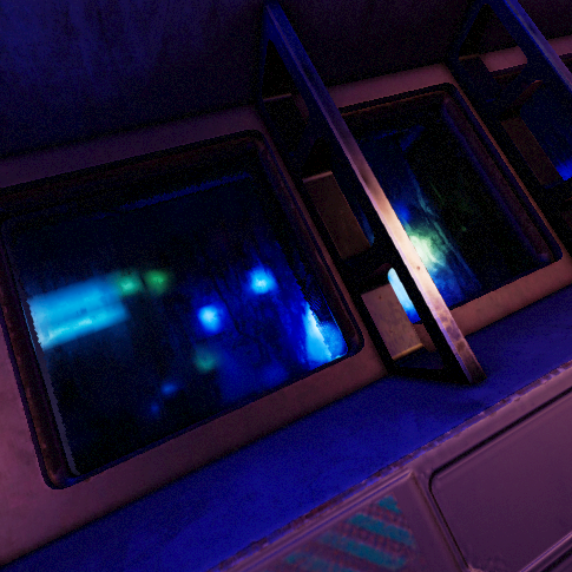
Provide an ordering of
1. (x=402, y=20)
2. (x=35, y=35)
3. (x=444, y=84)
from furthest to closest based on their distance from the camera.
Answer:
(x=444, y=84), (x=402, y=20), (x=35, y=35)

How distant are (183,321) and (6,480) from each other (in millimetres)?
758

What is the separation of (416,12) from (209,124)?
114 centimetres

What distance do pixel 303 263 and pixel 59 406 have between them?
1144 mm

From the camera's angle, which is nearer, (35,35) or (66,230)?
(35,35)

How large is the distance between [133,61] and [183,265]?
80 cm

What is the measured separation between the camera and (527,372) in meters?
1.07

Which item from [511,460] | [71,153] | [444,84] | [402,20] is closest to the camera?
[511,460]

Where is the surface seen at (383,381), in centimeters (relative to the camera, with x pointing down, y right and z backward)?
(37, 38, -143)

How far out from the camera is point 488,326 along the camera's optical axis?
1.61 meters

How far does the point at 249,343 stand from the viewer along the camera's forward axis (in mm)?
1623

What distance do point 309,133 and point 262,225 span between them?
496 mm

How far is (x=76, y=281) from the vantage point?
1.60 meters

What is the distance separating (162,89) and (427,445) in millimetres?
1629

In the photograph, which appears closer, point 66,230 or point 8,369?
point 8,369

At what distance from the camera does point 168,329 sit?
1.59 metres

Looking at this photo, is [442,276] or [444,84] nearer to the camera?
[442,276]

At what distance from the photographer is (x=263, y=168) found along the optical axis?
1.90 metres

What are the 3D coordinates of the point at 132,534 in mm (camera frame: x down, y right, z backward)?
(666, -409, -1008)

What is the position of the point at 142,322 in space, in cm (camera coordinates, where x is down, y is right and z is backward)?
(15, -60, -158)

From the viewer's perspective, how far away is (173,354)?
1561mm

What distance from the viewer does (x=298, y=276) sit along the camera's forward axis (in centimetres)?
176

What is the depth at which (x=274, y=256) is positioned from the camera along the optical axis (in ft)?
5.82
